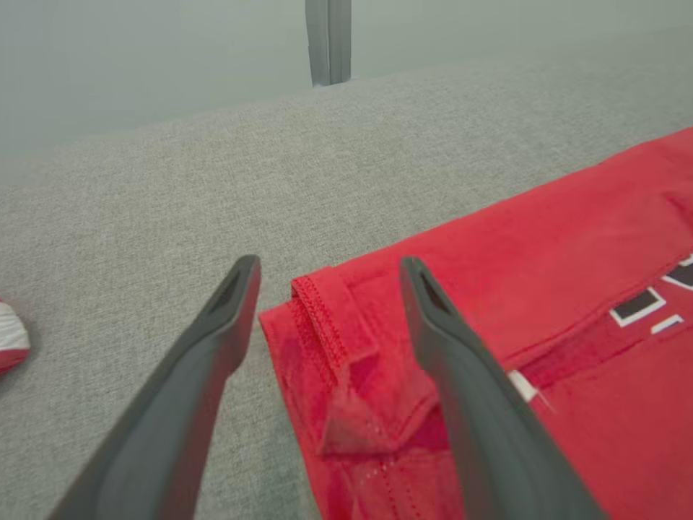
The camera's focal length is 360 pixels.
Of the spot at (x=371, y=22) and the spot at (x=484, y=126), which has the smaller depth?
The spot at (x=484, y=126)

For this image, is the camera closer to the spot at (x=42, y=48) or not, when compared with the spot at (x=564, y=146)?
Nope

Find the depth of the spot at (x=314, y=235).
Roughly 18.9 cm

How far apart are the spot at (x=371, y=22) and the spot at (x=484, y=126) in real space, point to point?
Roughly 43.8 cm

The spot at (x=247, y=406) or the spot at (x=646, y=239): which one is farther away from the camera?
The spot at (x=646, y=239)

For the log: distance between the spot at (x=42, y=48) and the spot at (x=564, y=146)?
Roughly 63.6 cm

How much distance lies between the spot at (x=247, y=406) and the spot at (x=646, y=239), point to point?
Roughly 20.2 cm

